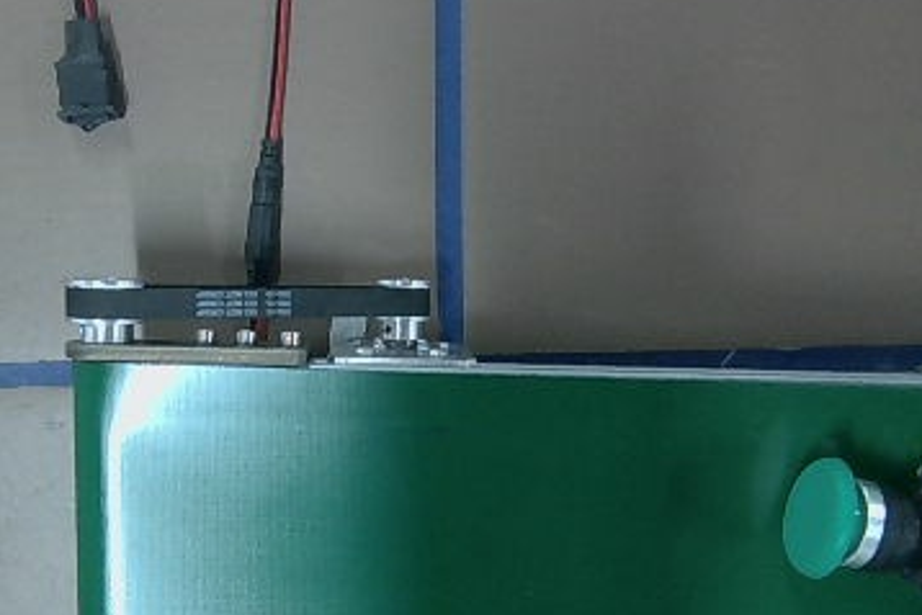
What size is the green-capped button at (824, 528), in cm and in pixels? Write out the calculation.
True span ≈ 3.8 cm
Edge pixels: (824, 459), (824, 577)
Span in pixels = 577 - 459 = 118 px
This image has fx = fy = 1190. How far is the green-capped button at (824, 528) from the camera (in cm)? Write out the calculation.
Distance from the camera = focal length * true span / span in pixels = 1190 * 3.8 / 118 = 38.3 cm
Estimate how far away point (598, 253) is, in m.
0.455
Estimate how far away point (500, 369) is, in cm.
39.8
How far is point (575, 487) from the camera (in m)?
0.398
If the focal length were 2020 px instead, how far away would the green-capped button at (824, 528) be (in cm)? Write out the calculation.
Distance from the camera = focal length * true span / span in pixels = 2020 * 3.8 / 118 = 65.1 cm
